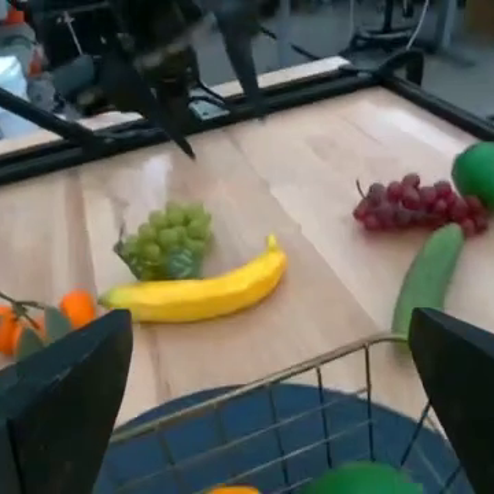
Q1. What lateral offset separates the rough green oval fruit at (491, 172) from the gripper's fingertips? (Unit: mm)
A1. Right by 262 millimeters.

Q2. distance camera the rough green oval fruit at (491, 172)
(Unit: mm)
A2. Around 454 millimeters.

